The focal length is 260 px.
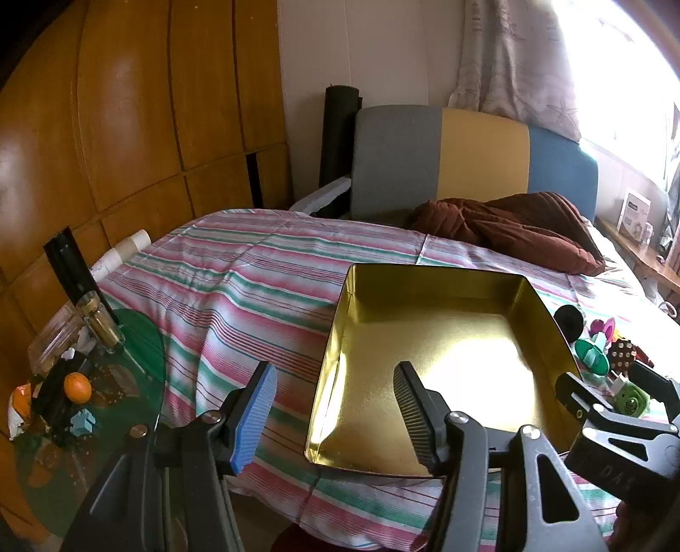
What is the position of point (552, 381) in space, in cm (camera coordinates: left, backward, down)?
(-26.7, -22.5, 10.4)

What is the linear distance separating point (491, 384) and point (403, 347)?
12.0cm

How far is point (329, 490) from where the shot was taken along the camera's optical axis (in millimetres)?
185

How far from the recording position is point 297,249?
0.538m

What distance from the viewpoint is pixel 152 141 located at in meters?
0.629

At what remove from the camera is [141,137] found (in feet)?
1.907

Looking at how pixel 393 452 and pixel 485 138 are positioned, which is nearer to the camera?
pixel 393 452

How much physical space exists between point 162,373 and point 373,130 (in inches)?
44.50

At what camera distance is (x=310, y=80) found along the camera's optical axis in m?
1.078

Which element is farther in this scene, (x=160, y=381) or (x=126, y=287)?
(x=126, y=287)

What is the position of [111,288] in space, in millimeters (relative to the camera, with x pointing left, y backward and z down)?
(567, -485, -22)

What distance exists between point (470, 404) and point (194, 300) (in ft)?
1.475

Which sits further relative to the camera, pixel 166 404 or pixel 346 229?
pixel 346 229

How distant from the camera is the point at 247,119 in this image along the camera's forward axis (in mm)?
1007

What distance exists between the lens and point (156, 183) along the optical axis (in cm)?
71.1

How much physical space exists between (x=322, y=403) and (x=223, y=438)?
17.1cm

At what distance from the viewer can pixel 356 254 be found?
499 millimetres

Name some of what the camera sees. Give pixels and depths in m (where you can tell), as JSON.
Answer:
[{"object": "empty gold tin", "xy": [425, 340], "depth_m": 0.318}, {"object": "green glass side table", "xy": [140, 353]}, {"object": "green peg", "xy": [591, 357]}, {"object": "bottle", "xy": [100, 323]}]
